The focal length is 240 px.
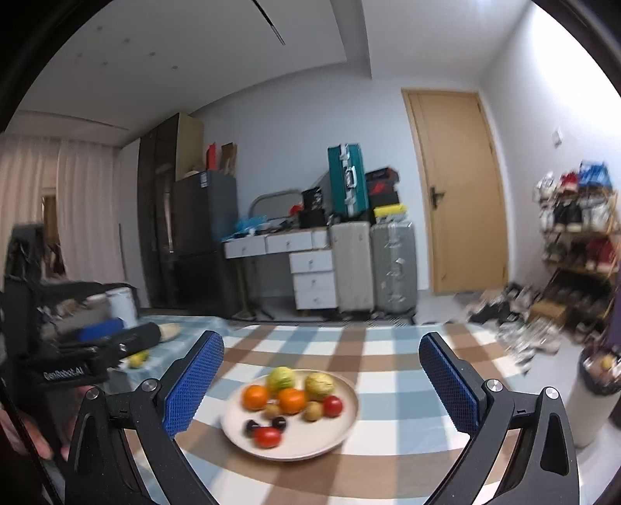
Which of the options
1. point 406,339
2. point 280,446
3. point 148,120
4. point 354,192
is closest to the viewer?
point 280,446

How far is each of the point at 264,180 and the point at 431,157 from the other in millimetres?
2050

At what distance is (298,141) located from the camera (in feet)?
8.553

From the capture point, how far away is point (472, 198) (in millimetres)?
2341

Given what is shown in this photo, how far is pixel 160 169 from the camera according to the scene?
2457 mm

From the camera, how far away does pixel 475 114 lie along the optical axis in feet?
7.051

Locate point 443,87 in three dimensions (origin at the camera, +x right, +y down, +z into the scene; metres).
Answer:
(1.622, -2.404, 2.166)

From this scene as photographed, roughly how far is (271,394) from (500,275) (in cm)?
308.1

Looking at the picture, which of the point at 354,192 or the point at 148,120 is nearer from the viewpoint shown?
the point at 354,192

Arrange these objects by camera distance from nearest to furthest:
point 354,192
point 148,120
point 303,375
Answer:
point 303,375, point 354,192, point 148,120

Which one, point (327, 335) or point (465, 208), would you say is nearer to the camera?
point (327, 335)

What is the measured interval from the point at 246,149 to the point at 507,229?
3504 millimetres

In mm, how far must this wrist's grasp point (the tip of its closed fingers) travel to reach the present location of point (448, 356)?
69

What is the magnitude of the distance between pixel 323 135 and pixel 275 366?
2751mm

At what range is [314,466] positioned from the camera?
21.0 centimetres

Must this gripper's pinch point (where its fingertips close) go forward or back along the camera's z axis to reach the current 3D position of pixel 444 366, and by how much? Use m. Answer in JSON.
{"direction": "back", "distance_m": 0.047}

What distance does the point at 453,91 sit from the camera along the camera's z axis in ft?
7.034

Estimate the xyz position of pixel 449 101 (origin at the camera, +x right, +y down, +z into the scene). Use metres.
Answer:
(1.663, -2.171, 2.197)

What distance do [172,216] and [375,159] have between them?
252.7 cm

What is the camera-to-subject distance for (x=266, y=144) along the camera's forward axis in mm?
2678

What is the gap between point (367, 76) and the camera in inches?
91.29

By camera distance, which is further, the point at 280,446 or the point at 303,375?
the point at 303,375

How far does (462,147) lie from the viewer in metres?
2.272

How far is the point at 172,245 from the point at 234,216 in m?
0.889

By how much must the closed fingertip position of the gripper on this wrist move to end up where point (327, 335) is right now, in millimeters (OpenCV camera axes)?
(15, 139, 477)

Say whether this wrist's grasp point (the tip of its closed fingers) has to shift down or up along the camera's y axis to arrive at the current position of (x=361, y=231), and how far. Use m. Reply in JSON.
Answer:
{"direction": "up", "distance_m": 0.338}

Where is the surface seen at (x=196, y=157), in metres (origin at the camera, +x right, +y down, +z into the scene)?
(-1.720, -1.527, 2.711)
